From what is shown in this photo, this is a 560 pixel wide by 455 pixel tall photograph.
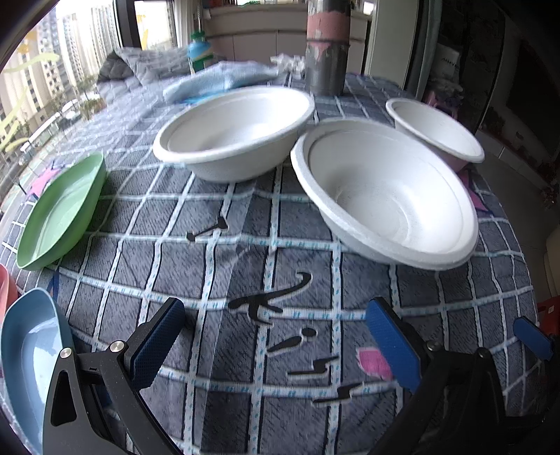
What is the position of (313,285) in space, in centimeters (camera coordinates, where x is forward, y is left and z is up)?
(13.8, -2.6, -3.1)

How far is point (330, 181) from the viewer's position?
0.17m

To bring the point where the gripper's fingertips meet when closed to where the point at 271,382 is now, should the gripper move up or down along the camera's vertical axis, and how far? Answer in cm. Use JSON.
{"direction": "down", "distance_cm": 4.9}

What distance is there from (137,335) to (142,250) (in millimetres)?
102

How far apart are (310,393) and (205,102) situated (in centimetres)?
29.8

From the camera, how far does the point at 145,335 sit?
0.07 metres

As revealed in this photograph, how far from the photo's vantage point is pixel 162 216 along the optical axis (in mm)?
172

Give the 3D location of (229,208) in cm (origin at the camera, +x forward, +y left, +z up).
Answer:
(17.4, 3.7, 2.4)

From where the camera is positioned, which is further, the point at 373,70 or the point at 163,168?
the point at 373,70

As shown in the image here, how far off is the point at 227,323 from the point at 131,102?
0.59m

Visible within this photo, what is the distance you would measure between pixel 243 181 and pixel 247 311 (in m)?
0.12

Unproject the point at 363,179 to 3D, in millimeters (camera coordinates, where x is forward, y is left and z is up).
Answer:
(180, -81, 53)

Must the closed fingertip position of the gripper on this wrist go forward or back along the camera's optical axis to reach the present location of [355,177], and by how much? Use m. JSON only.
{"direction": "forward", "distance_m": 0.050}

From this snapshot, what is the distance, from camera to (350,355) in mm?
112

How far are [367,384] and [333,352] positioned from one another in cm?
3.3

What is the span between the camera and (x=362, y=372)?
0.344ft

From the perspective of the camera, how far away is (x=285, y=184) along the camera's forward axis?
18.9 centimetres

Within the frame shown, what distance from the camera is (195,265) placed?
5.74 inches

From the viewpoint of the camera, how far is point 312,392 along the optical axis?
10.0 cm

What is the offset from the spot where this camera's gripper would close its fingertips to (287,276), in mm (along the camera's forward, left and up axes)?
(11, -9, 9)

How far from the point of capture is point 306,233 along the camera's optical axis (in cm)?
16.0

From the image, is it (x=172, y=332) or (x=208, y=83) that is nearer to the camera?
(x=172, y=332)

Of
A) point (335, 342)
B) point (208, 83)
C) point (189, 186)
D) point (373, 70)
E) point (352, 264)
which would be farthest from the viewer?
point (373, 70)

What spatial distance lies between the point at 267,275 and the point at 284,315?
3.0 centimetres

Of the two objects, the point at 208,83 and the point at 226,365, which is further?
the point at 208,83

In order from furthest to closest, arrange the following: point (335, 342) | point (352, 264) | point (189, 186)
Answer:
point (189, 186) > point (352, 264) > point (335, 342)

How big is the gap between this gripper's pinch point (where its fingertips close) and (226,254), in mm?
45
